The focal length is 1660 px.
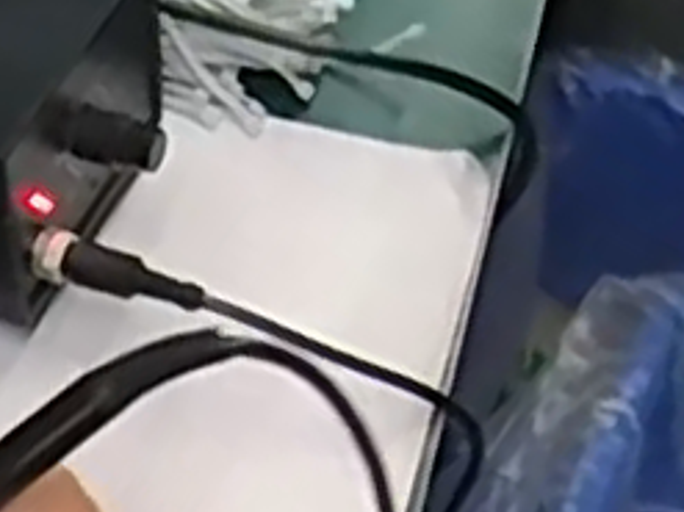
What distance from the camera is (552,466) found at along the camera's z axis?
77.6 centimetres

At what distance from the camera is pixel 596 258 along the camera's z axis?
1.451m

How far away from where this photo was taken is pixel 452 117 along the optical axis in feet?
2.171

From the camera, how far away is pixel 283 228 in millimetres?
634

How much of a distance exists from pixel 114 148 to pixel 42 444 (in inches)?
7.79

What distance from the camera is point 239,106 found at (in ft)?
2.125

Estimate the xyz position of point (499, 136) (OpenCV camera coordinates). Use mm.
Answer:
(59, -45, 662)

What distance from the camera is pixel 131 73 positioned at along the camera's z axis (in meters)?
0.587

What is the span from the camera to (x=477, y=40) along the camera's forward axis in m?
0.684

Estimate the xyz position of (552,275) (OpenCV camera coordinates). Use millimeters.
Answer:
(178, 18, 1476)

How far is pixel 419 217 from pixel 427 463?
4.22 inches

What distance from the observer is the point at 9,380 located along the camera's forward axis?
0.568 m

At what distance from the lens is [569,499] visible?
74.7 centimetres

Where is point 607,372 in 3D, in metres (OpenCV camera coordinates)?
(0.122, 0.055, 0.799)

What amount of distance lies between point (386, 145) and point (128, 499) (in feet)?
0.567
